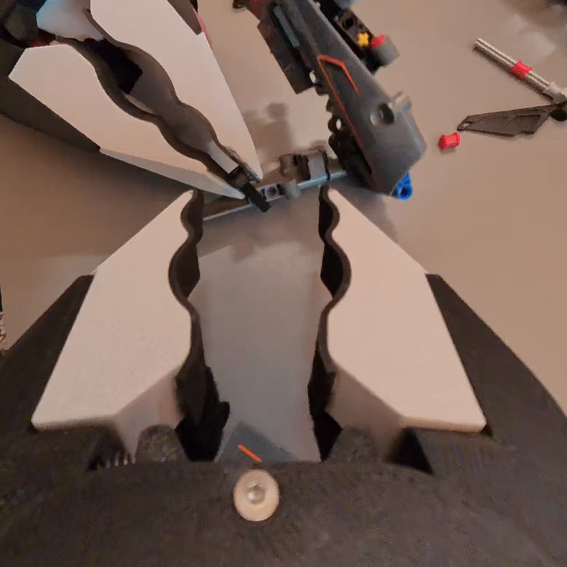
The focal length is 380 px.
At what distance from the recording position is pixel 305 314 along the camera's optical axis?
0.582 feet

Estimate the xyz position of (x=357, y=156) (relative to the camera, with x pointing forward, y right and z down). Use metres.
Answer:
(0.164, 0.032, -0.057)

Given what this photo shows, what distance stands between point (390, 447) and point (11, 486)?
5.8 centimetres

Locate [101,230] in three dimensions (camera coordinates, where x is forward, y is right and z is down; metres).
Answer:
(0.188, -0.093, -0.028)

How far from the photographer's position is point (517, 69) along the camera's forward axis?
0.208 meters

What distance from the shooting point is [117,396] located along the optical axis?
0.067 metres

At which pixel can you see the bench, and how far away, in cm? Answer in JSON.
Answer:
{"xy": [472, 267], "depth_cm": 18.3}

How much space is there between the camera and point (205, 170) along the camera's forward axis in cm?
15.6

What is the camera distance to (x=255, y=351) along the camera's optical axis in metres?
0.173

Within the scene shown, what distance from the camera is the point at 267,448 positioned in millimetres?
161

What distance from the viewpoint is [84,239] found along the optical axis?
18.7 centimetres

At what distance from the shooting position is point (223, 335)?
0.175 meters

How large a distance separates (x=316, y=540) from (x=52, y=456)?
3.9 centimetres

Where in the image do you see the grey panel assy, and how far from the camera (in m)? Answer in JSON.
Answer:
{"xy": [358, 93], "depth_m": 0.133}

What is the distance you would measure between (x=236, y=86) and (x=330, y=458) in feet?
0.694
